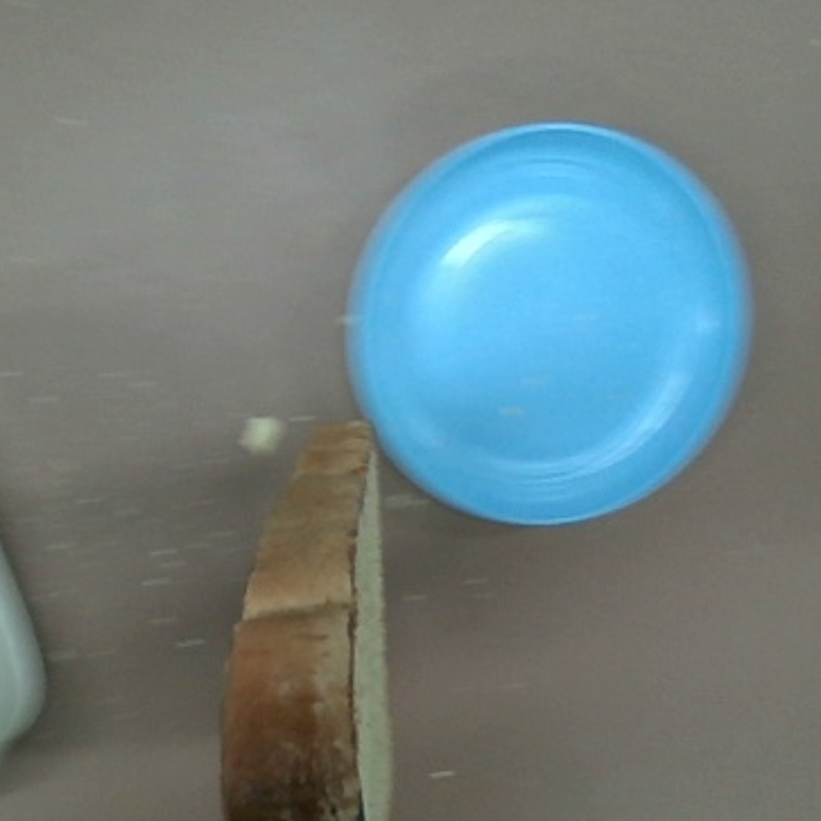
Prompt: Would the part of the plate @ <548, 320> survive a crop that discards the left half of the image?
A: yes
B: no
Response: A

Prompt: If I poke the plate @ <548, 320> on its left side, will it slide toward the centre of the photo?
A: yes
B: no
Response: B

